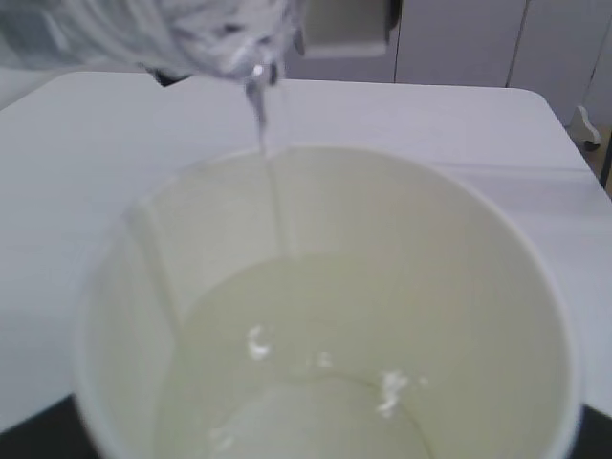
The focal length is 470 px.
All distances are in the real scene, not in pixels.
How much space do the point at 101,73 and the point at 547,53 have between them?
1585 mm

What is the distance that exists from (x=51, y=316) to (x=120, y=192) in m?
0.139

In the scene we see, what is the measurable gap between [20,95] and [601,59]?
184.1cm

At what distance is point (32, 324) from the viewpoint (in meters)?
0.284

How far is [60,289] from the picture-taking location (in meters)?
0.308

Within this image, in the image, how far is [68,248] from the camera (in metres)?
0.342

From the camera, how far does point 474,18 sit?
5.284 feet

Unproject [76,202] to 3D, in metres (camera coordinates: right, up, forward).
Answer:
(-0.189, 0.010, 0.391)

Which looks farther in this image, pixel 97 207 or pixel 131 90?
pixel 131 90

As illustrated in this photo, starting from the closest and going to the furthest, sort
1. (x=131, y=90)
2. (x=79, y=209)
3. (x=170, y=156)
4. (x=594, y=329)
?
(x=594, y=329) → (x=79, y=209) → (x=170, y=156) → (x=131, y=90)

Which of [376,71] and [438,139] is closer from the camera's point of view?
[438,139]

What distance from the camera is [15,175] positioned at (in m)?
0.428

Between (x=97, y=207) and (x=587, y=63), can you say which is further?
(x=587, y=63)

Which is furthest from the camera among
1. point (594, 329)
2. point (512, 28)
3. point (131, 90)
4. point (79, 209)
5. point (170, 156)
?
point (512, 28)

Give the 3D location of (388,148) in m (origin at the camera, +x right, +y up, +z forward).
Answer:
(0.082, 0.065, 0.466)

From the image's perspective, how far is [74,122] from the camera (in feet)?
1.704

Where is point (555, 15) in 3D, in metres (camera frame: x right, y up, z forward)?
(0.847, 0.675, 1.616)

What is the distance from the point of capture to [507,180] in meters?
0.415

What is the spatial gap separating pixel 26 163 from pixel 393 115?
377 mm

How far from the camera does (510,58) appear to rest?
1.693m

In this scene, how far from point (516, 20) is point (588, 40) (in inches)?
11.15

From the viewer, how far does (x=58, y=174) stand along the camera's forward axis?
42.9cm
